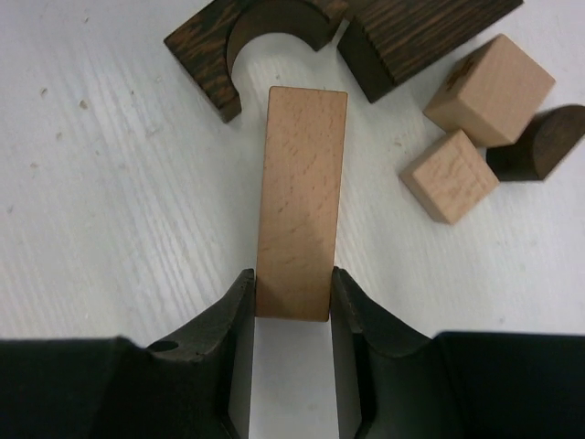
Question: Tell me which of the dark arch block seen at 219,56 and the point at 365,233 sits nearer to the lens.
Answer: The dark arch block seen at 219,56 is closest.

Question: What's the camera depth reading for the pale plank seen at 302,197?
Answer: The camera is 0.130 m from the pale plank seen at 302,197.

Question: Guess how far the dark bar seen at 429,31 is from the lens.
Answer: Roughly 0.129 m.

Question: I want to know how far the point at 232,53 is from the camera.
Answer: It's roughly 0.137 m from the lens.

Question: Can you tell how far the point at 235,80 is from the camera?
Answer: It's about 0.146 m away.

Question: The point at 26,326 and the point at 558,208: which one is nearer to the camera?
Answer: The point at 26,326 is closer to the camera.

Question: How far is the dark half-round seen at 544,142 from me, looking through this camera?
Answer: It's 0.138 m away.

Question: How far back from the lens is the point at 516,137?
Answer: Roughly 0.137 m from the viewpoint.

